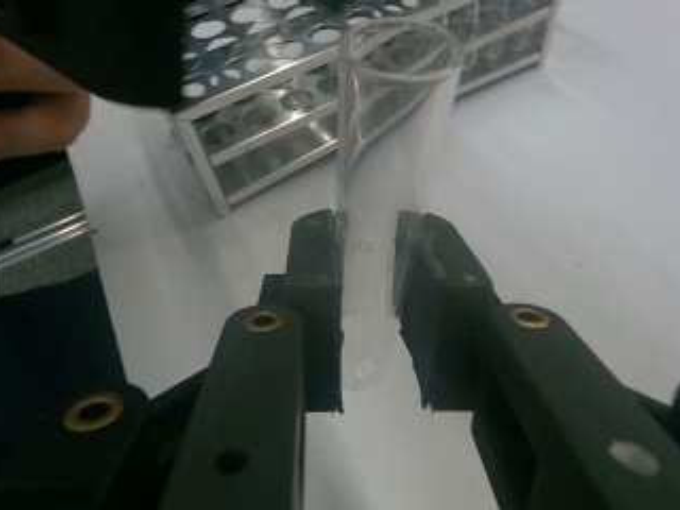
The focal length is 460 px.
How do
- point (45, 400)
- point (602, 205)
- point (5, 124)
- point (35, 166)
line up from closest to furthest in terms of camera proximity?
point (5, 124)
point (602, 205)
point (45, 400)
point (35, 166)

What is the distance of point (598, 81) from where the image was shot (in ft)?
0.990

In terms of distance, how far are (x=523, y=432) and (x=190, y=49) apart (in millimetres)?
243

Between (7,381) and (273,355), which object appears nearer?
(273,355)

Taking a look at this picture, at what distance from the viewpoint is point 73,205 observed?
49.24 inches

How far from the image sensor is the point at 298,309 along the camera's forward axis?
7.8cm

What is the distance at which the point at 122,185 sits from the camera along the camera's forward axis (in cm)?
29.4

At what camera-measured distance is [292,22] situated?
0.247 metres

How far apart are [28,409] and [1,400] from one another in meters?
0.018

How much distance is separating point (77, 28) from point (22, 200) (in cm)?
149.8

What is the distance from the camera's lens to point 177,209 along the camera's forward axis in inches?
10.85

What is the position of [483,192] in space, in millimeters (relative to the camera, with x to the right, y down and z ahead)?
(79, -35, 256)

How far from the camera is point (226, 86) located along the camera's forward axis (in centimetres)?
21.7

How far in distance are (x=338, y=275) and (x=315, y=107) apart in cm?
19.0

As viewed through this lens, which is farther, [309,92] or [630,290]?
[309,92]

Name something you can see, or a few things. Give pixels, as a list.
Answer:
- clear glass tube (394, 213)

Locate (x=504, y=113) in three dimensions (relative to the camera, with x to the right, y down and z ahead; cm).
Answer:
(10.4, -9.0, 29.3)

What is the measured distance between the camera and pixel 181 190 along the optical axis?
11.19 inches
